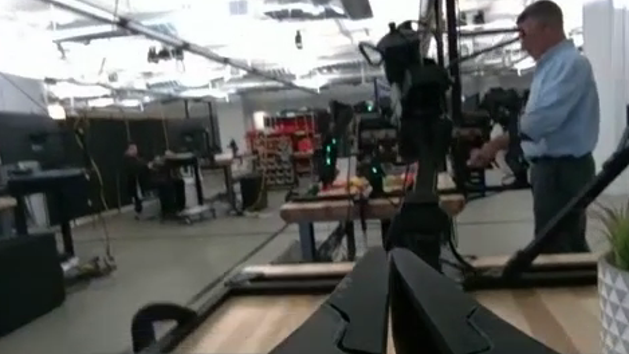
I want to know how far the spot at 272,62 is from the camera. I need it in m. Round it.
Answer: 5.4 meters
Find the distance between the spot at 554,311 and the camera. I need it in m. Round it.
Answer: 0.6 meters
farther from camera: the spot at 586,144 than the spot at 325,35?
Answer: nope
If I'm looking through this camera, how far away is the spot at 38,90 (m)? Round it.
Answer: 4.7 meters
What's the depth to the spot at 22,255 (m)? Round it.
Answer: 3.1 meters
